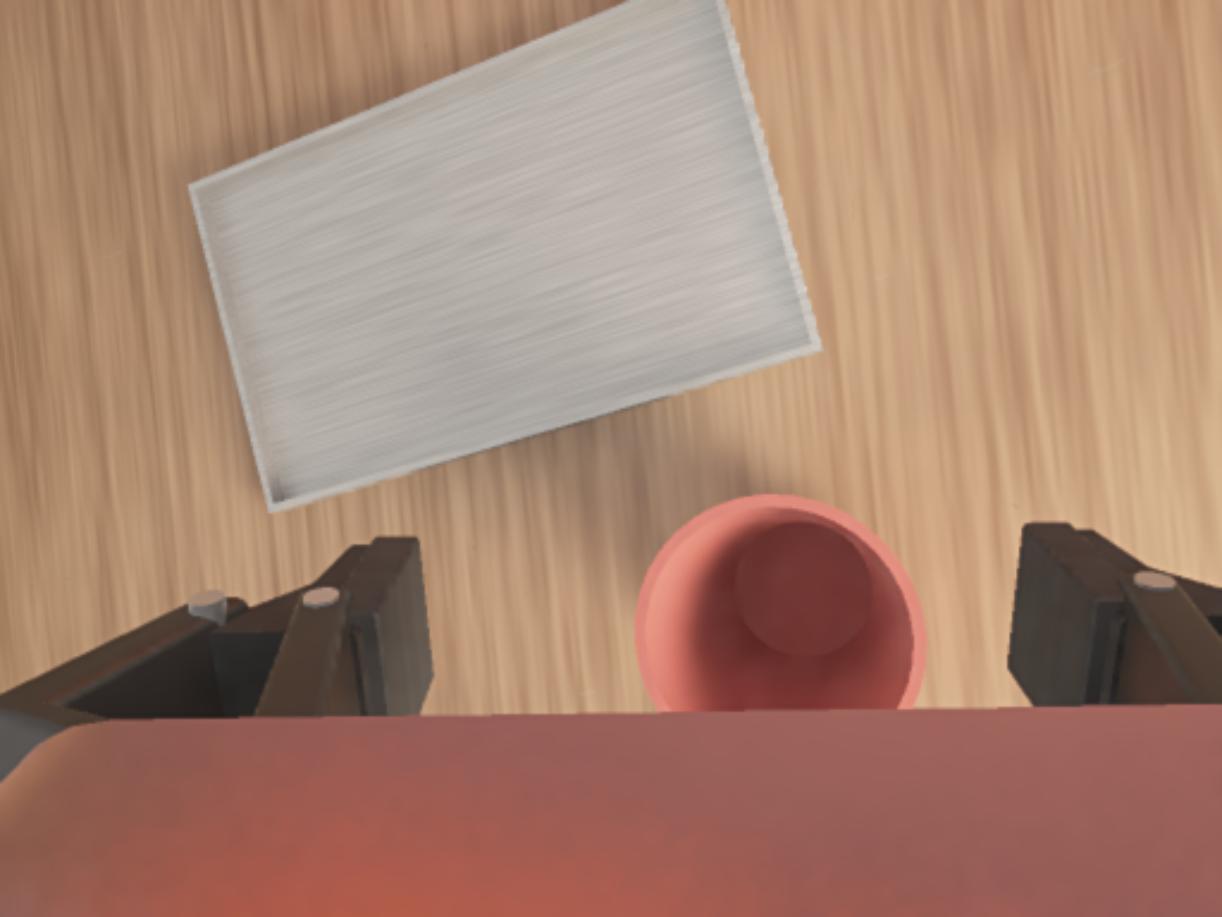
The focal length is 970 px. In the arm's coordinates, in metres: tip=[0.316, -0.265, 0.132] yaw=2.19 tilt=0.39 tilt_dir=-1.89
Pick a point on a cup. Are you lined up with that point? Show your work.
Cup: pixel (779, 614)
Going straight down, the gripper lands at: (801, 518)
Gap right in the picture ≈ -0.010 m
Gap up in the picture ≈ -0.033 m
Picture right, in the arm's axes = (cos(yaw), sin(yaw)) = (cos(2.19), sin(2.19)) = (-0.580, 0.814)
Picture up, in the arm's axes = (-sin(yaw), cos(yaw)) = (-0.814, -0.580)
Move = gap right * picture right + gap up * picture up = -0.010 * (-0.580, 0.814) + (-0.033) * (-0.814, -0.580) = (0.033, 0.011) m
New position = tip + move = (0.316, -0.265) + (0.033, 0.011) = (0.349, -0.254) m
Distance to move = sqrt(0.033^2 + 0.011^2) = 0.035 m
Lined up (within 0.02 m)? 0.035 >= 0.02, so no
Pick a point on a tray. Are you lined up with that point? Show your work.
Tray: pixel (504, 254)
Going straight down, the gripper lands at: (801, 518)
Gap right in the picture ≈ -0.104 m
Gap up in the picture ≈ 0.094 m
Picture right, in the arm's axes = (cos(yaw), sin(yaw)) = (cos(2.19), sin(2.19)) = (-0.580, 0.814)
Picture up, in the arm's axes = (-sin(yaw), cos(yaw)) = (-0.814, -0.580)
Move = gap right * picture right + gap up * picture up = -0.104 * (-0.580, 0.814) + 0.094 * (-0.814, -0.580) = (-0.016, -0.139) m
New position = tip + move = (0.316, -0.265) + (-0.016, -0.139) = (0.300, -0.404) m
Distance to move = sqrt((-0.016)^2 + (-0.139)^2) = 0.140 m
Lined up (within 0.02 m)? 0.140 >= 0.02, so no
